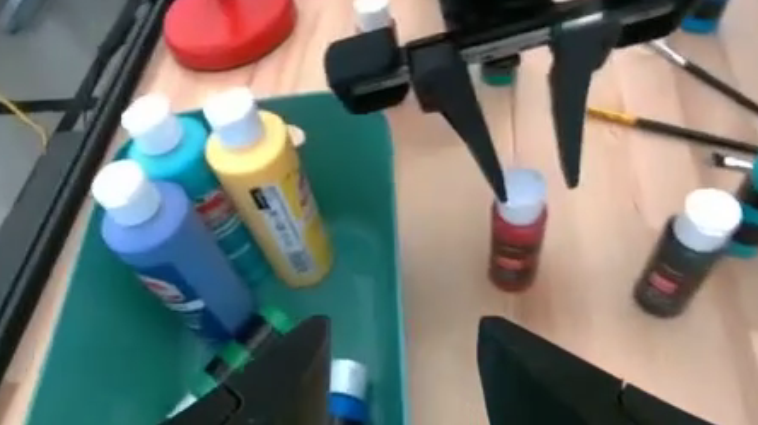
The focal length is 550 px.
Operator: Say whether the red-brown bottle at x=514, y=236 is less than 40 cm from the pincer tips.
Robot: yes
